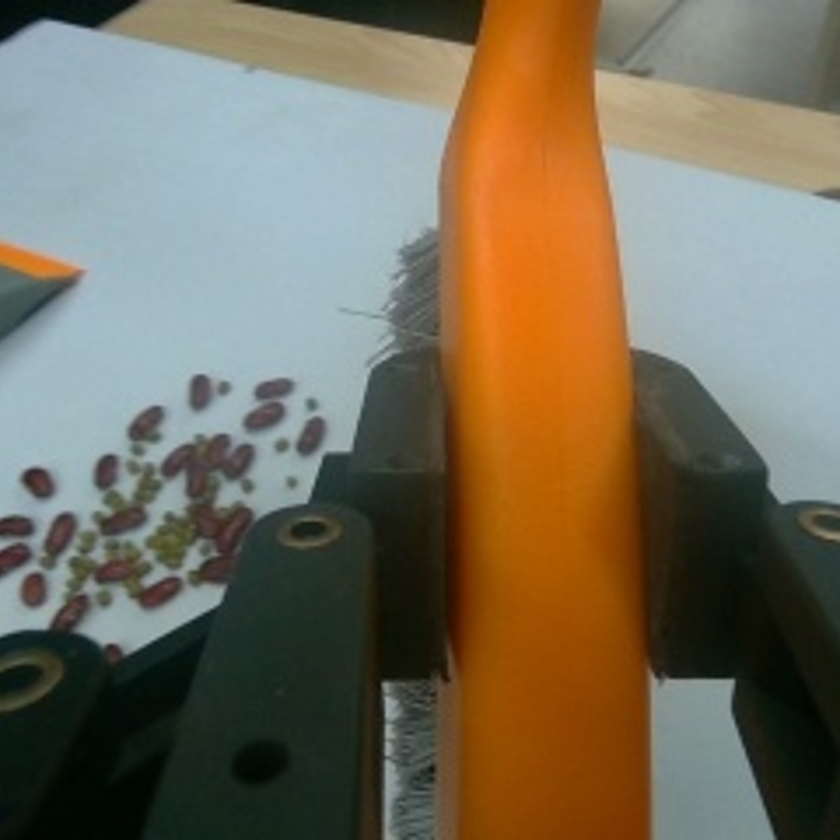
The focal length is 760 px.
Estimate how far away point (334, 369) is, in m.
0.30
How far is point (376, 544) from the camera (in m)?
0.07
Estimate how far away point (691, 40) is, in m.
1.76
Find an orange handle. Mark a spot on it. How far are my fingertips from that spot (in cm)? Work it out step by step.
Where the fingertips would meet: pixel (527, 464), depth ~ 11.2 cm
Orange handle: pixel (544, 726), depth ~ 7.5 cm
Forward = object depth - fingertip depth = 7.5 - 11.2 = -3.7 cm
Right of the fingertips ~ -0.1 cm
Down from the fingertips ~ 2.4 cm
Straight-line distance = sqrt(forward**2 + right**2 + down**2) = sqrt((-3.7)**2 + (-0.1)**2 + 2.4**2) = 4.4 cm
